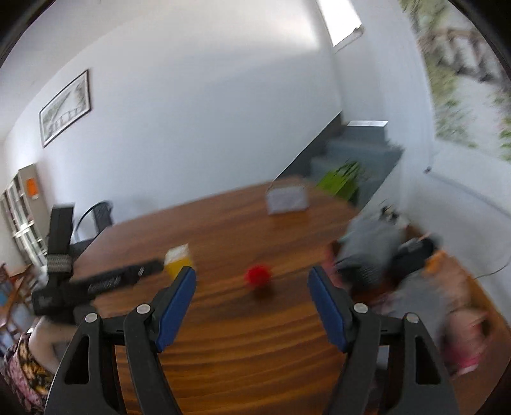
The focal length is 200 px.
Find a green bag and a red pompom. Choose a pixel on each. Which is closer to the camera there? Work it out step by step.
Green bag: pixel (339, 182), depth: about 116.0 cm
Red pompom: pixel (258, 275), depth: about 28.8 cm
Comparison: 28.8 < 116.0
Closer: red pompom
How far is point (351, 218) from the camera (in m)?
0.43
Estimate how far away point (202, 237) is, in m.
0.51
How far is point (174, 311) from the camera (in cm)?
7.8
